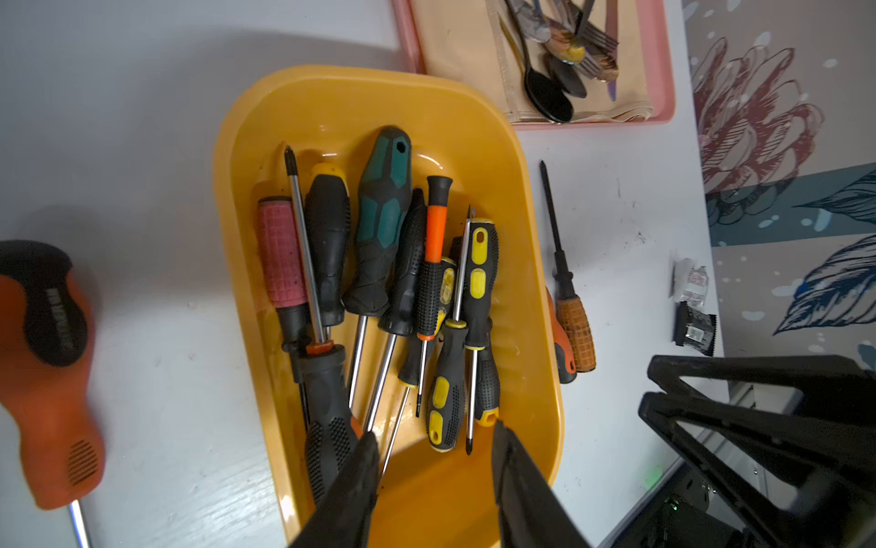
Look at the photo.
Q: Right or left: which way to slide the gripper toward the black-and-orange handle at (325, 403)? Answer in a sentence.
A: Relative to the gripper, the black-and-orange handle at (325, 403) is on the left.
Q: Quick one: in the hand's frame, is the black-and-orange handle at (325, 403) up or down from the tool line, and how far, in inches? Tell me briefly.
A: It's 1.6 in down.
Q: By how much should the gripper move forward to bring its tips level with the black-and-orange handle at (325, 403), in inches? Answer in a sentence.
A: Only counting the approach direction, the black-and-orange handle at (325, 403) is forward of the fingertip plane by 2.0 in.
